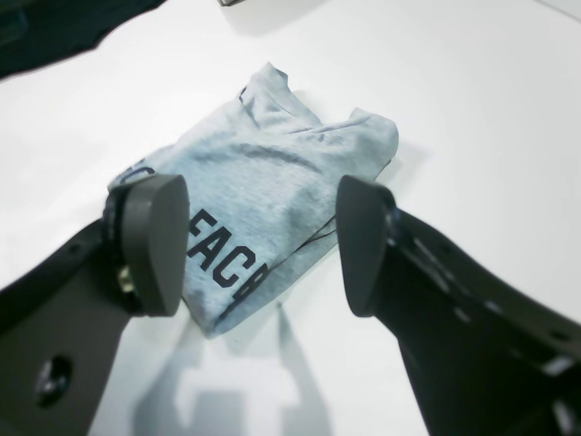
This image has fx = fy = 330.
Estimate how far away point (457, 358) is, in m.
0.062
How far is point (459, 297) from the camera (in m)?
0.062
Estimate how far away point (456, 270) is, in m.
0.068
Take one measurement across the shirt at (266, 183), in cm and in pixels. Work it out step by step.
Real span ≈ 15.5 cm
Endpoints: (212, 112), (321, 257)
Apparent span = √((321 - 212)² + (257 - 112)²) = 181 px
